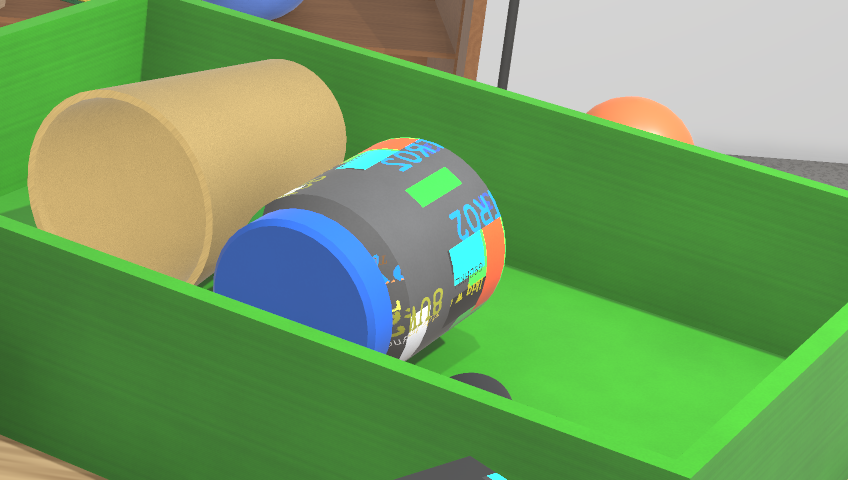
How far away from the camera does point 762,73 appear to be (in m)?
3.649

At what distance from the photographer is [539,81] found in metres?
3.610

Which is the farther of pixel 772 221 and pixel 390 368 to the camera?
pixel 772 221

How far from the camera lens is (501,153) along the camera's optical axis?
897 millimetres

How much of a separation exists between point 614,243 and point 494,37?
2.710 m

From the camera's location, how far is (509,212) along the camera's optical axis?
903 mm

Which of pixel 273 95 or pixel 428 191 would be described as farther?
pixel 273 95

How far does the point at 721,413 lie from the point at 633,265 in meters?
0.097

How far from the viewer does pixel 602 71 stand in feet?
11.862

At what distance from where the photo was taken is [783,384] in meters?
0.665

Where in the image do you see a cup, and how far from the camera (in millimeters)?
(149,179), 878 millimeters

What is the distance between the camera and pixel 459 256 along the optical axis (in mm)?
779

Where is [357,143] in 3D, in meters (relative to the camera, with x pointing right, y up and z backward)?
(-0.029, 0.042, -0.931)

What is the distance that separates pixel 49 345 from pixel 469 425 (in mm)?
156

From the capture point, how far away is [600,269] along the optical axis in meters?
0.889

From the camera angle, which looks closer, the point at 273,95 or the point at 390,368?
the point at 390,368

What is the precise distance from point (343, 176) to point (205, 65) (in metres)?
0.205

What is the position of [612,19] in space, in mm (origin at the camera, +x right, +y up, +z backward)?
(312, 365, -3581)
